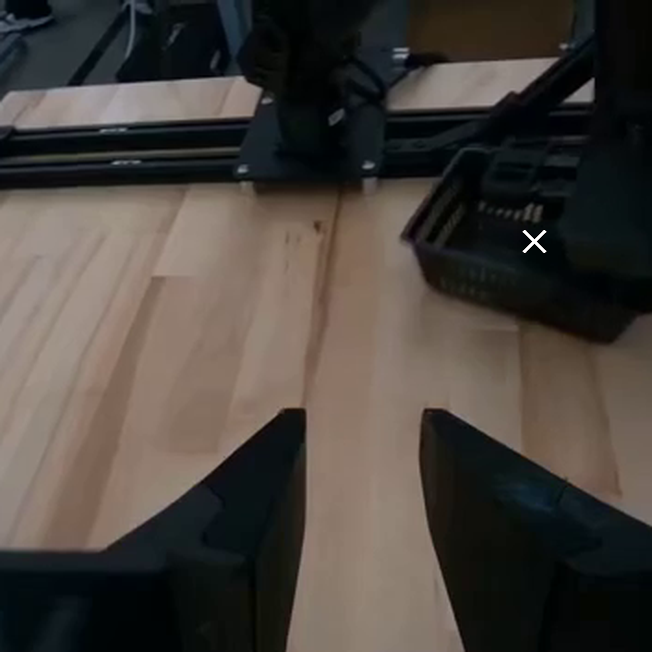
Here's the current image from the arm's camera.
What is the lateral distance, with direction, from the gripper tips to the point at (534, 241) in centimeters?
12.7 centimetres to the right.
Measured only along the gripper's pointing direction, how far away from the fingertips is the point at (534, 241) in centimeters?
About 28.4 centimetres.
